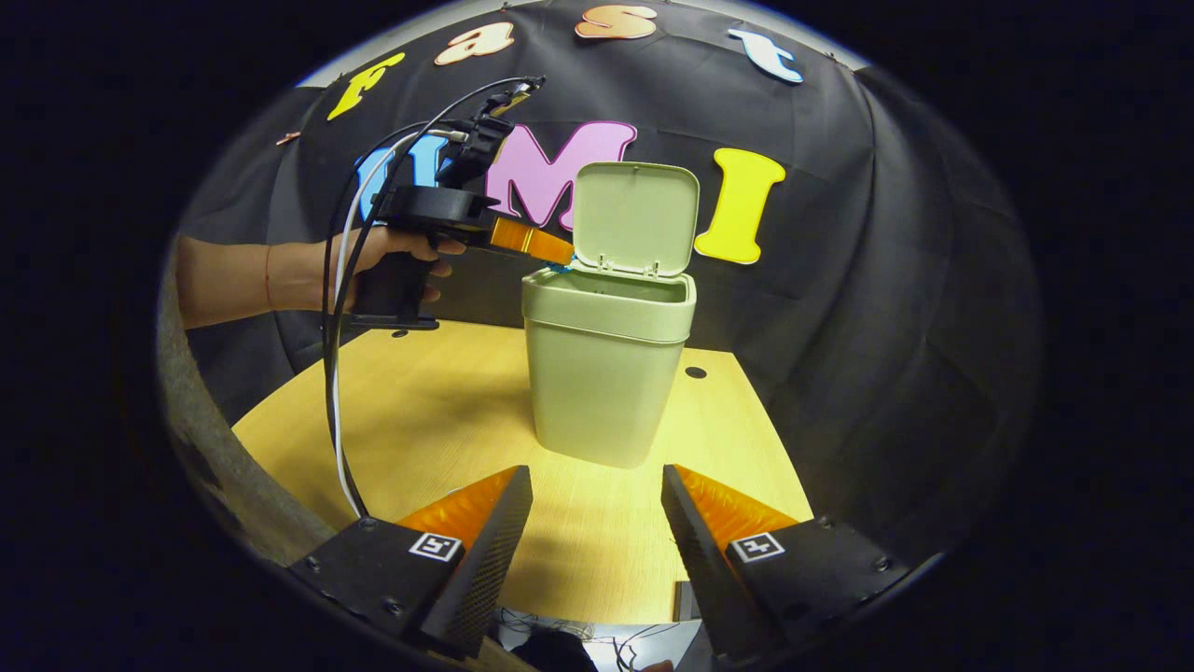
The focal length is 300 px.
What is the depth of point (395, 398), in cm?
47.9
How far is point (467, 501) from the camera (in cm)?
10.0
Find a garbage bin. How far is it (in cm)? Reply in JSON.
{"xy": [607, 306], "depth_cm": 28.6}
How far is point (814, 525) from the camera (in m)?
0.060
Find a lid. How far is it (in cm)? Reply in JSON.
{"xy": [631, 197], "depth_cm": 40.2}
